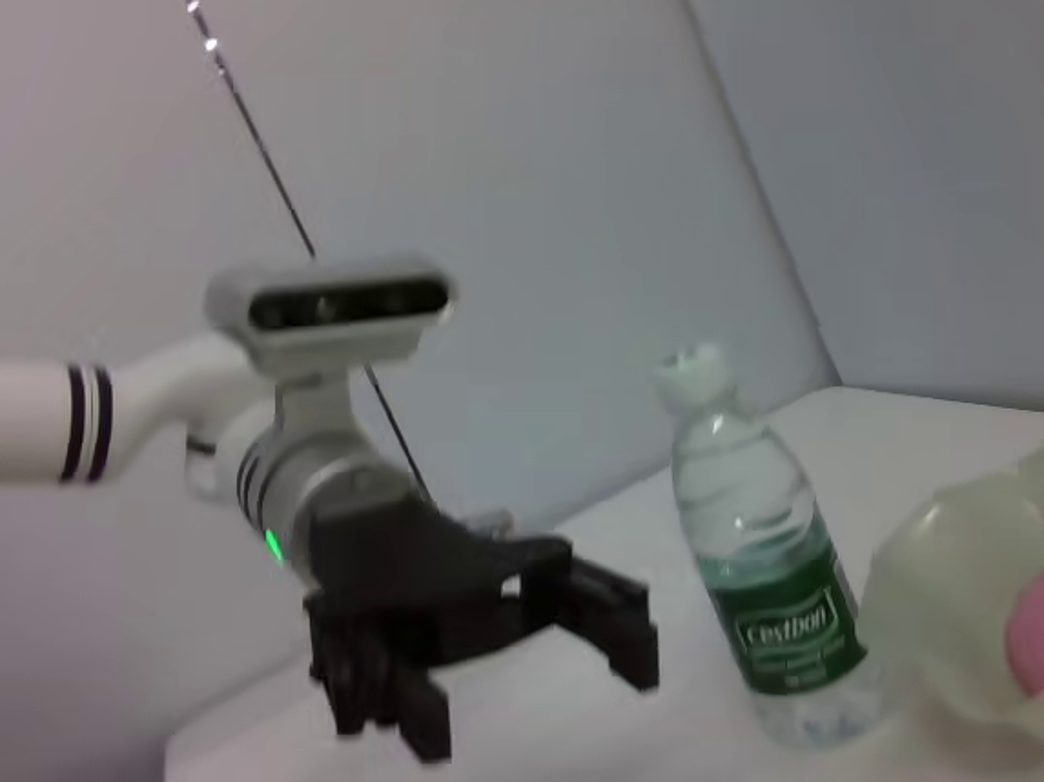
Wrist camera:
Operator: Give the true size of the bottle along its longest axis. A rough figure will do.
Robot: Approx. 177 mm
Operator: Is the bottle's width under 40 mm?
Robot: No
